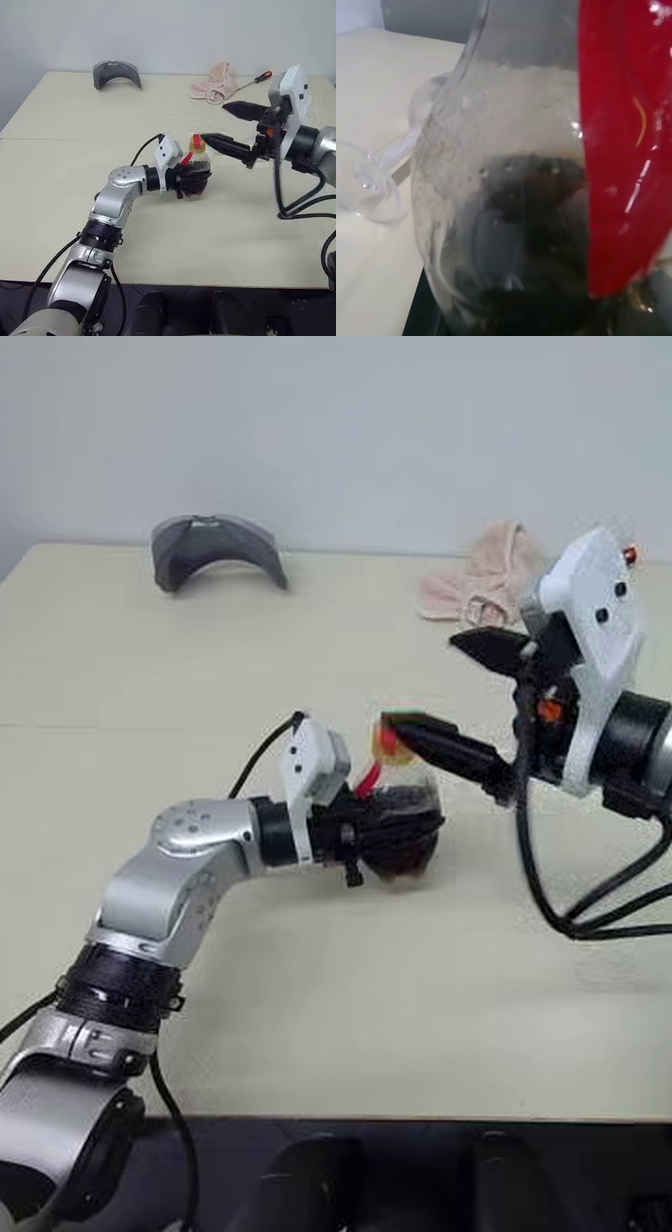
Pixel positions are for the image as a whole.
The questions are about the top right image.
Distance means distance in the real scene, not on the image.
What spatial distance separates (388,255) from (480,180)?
0.077 metres

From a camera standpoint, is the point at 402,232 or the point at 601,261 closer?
the point at 601,261

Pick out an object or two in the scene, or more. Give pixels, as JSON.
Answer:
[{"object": "dark drink", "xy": [527, 231]}, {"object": "red label", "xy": [631, 140]}, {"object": "wine glass", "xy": [372, 175]}]

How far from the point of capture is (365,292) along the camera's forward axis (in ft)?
0.516

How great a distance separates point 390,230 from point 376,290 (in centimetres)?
4.6

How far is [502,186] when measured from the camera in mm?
174

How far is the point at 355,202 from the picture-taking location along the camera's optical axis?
209 mm

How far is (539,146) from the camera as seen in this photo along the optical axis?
209 mm

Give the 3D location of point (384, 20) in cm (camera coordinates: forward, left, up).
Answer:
(73.3, 31.9, 39.2)

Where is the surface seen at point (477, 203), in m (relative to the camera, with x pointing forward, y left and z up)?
(0.166, 0.016, -0.021)

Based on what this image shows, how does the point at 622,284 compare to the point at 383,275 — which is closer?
the point at 622,284

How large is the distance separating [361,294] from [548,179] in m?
0.131

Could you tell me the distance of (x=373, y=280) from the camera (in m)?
0.164

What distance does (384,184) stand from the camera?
0.600 ft

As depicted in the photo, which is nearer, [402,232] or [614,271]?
[614,271]

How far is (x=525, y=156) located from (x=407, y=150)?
0.301ft

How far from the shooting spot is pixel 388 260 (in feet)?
0.578

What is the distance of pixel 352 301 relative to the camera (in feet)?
0.502
